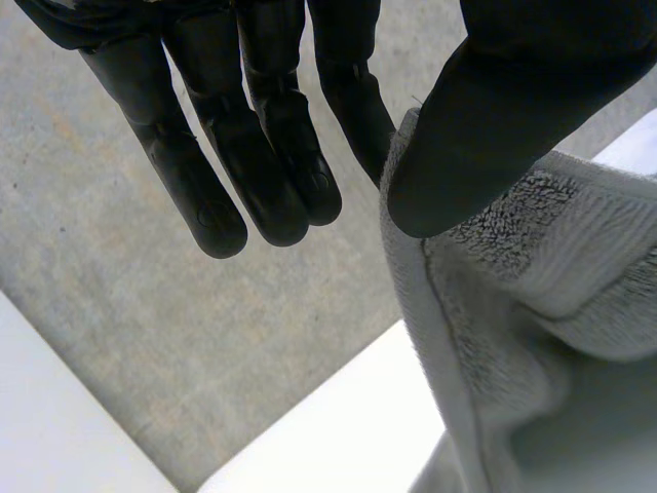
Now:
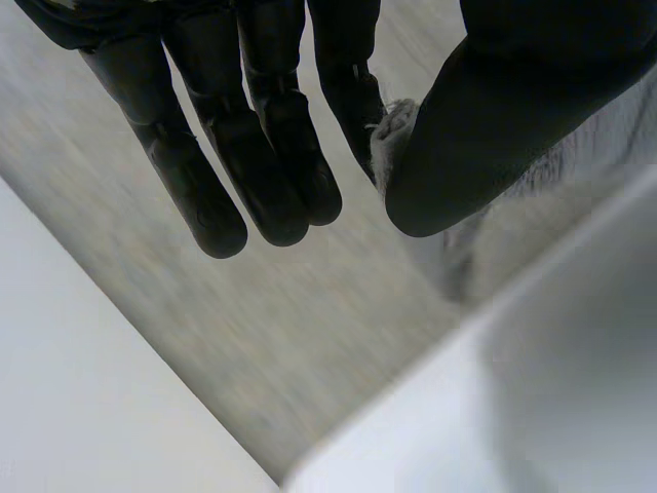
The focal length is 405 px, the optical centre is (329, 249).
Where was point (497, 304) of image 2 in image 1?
[377, 340]
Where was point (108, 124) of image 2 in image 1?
[47, 168]
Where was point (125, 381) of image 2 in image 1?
[49, 404]
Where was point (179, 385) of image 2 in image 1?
[97, 407]
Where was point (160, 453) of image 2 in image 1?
[79, 468]
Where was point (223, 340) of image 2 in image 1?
[142, 366]
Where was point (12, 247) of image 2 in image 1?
out of view
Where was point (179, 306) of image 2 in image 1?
[102, 335]
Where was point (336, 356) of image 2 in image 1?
[243, 381]
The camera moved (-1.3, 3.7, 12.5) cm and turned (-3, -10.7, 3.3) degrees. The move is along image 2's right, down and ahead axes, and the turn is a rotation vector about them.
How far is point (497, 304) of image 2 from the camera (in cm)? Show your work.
In image 1: (377, 340)
Lens distortion: small
Corrected for the turn = (377, 340) rotated by (3, 10.7, -3.3) degrees = (460, 316)
Shift in x = 460 − 497 = -37 px
Pixels from centre = 460 − 329 = 131 px
Depth = (focal length × move right − pixels from centre × move ahead) ÷ shift = (405 × (-1.3) − 131 × 12.5) ÷ (-37) = (-526.5 − 1637.5) ÷ (-37) = -2164 ÷ (-37) = 58.5 cm
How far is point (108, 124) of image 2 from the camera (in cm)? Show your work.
In image 1: (47, 168)
Lens distortion: small
Corrected for the turn = (47, 168) rotated by (3, 10.7, -3.3) degrees = (141, 168)
Shift in y = 168 − 124 = 44 px
Pixels from centre = 168 − 249 = -81 px
Depth = (focal length × move down − pixels from centre × move ahead) ÷ shift = (405 × 3.7 − (-81) × 12.5) ÷ 44 = (1498.5 − (-1012.5)) ÷ 44 = 2511 ÷ 44 = 57.1 cm
